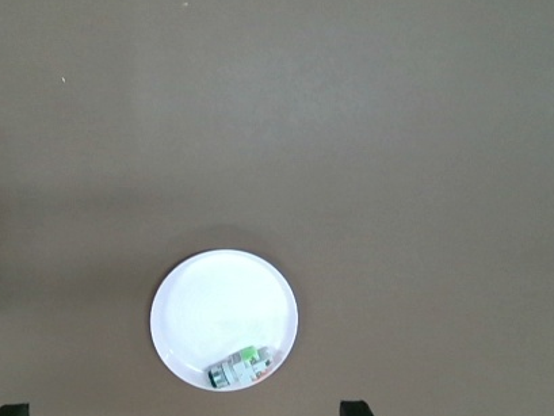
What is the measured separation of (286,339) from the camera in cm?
67.4

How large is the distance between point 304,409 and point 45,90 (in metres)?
0.524

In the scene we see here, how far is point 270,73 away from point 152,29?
0.148 m

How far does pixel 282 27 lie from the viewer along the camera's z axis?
2.062ft

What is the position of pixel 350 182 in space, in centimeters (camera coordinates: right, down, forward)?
(8.9, -3.2, 66.8)

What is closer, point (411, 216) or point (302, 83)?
point (302, 83)

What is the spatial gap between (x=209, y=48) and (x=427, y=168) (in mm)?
308

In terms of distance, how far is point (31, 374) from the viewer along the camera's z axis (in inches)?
25.09

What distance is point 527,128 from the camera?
694 mm

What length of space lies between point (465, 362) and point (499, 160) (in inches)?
10.68

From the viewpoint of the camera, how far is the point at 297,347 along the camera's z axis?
2.260ft

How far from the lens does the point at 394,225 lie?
0.685 metres

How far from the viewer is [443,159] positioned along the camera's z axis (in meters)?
0.683

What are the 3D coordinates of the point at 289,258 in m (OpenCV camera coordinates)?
(0.014, 0.064, 0.670)

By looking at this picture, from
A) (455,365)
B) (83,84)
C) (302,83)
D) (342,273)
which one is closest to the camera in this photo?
(83,84)

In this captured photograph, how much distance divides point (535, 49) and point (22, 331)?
72.9 cm

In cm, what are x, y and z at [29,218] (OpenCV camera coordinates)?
(-30.3, 1.3, 61.1)

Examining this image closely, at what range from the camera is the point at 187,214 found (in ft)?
2.105

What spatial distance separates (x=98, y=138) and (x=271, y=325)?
0.319 meters

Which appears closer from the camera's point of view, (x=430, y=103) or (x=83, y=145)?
(x=83, y=145)

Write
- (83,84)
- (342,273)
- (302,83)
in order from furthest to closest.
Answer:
(342,273)
(302,83)
(83,84)

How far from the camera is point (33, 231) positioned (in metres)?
0.614
